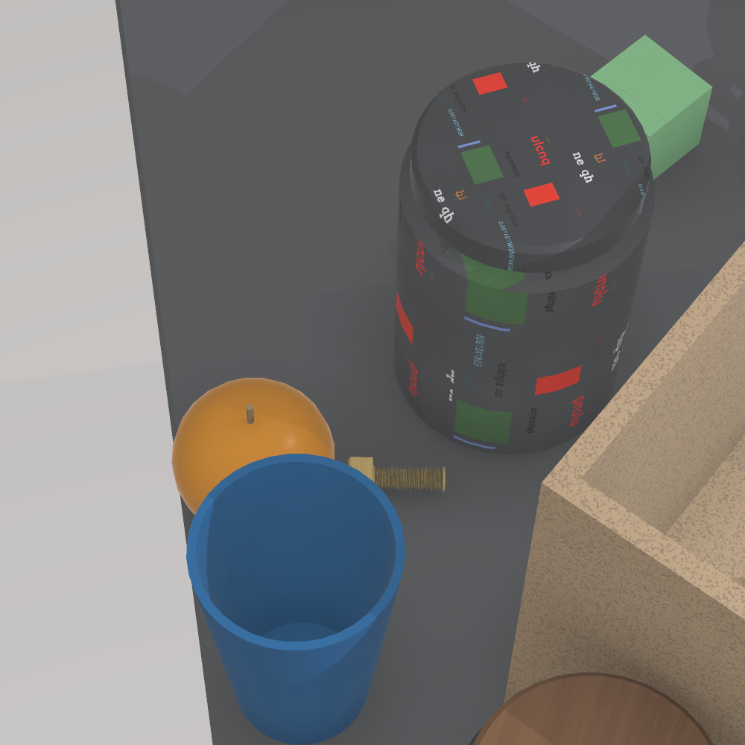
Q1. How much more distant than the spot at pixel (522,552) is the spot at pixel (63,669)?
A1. 660 mm

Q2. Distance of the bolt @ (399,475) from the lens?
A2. 788 mm

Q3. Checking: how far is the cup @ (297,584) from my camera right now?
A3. 742 mm

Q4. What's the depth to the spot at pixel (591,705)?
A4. 637 mm

